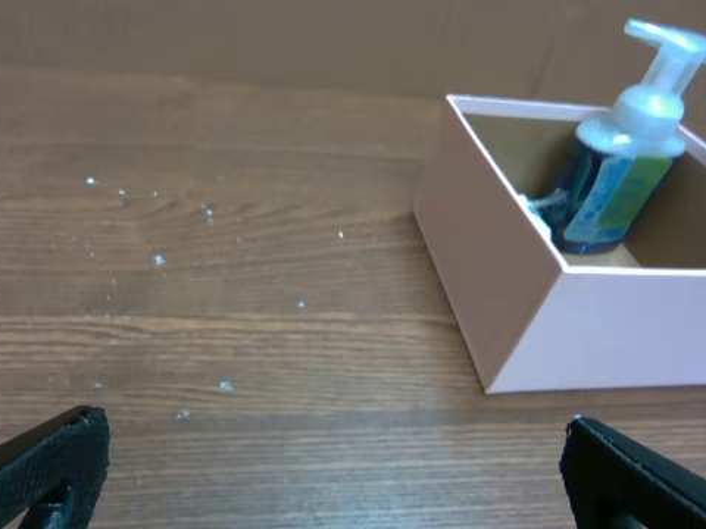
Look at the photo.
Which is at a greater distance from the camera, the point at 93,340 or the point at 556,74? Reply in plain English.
The point at 556,74, I'd say.

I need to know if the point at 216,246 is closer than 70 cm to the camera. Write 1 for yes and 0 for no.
1

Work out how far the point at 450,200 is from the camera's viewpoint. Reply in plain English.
Somewhere near 33.9 cm.

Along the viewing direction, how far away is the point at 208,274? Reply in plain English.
Its depth is about 32.3 cm.

